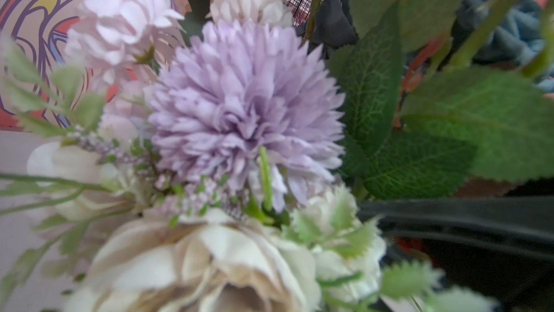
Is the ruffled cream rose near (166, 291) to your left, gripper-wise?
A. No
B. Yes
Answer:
B
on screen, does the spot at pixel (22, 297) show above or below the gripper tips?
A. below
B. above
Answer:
A
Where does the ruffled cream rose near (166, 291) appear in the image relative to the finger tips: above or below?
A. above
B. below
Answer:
B
